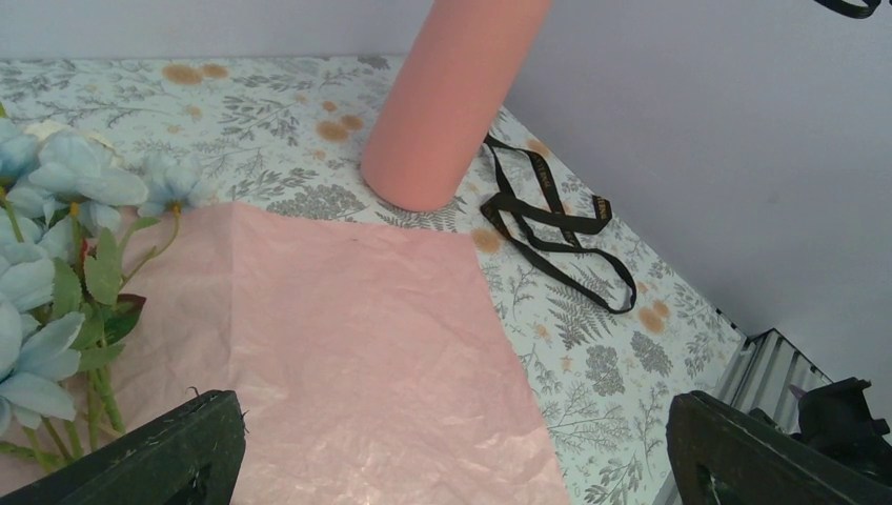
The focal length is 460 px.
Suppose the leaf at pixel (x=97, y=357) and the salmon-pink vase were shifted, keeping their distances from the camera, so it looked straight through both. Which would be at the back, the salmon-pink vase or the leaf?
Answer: the salmon-pink vase
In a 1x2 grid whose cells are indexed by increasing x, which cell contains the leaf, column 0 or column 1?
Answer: column 0
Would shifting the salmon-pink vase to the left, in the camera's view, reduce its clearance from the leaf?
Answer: yes
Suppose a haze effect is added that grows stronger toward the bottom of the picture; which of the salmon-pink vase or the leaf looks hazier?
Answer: the leaf
